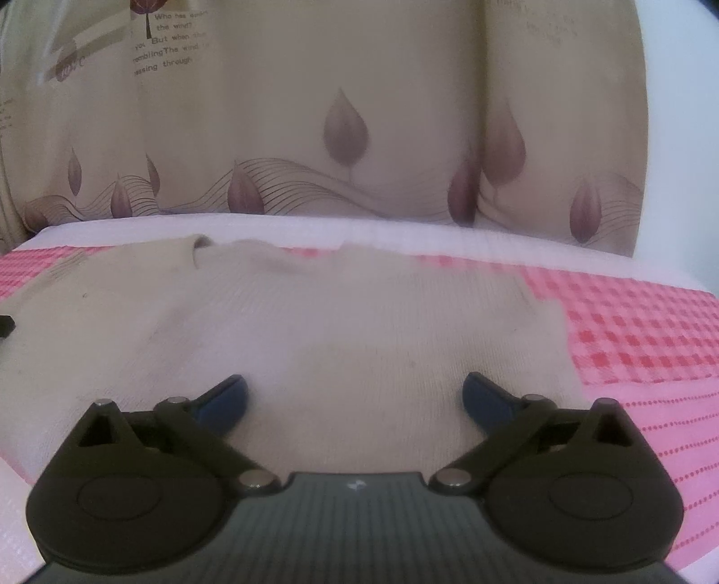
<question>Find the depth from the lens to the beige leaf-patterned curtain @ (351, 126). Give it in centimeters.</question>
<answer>The depth is 34.6cm.</answer>
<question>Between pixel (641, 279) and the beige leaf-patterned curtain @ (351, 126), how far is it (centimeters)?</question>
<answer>Somewhere around 38.7cm.</answer>
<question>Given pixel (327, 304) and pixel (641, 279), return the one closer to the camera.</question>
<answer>Going with pixel (327, 304).</answer>
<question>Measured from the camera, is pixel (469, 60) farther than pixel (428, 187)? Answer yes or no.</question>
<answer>No.</answer>
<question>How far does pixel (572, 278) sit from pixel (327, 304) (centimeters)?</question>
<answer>That's roughly 24.4cm.</answer>
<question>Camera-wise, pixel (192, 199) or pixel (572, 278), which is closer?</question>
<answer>Going with pixel (572, 278).</answer>
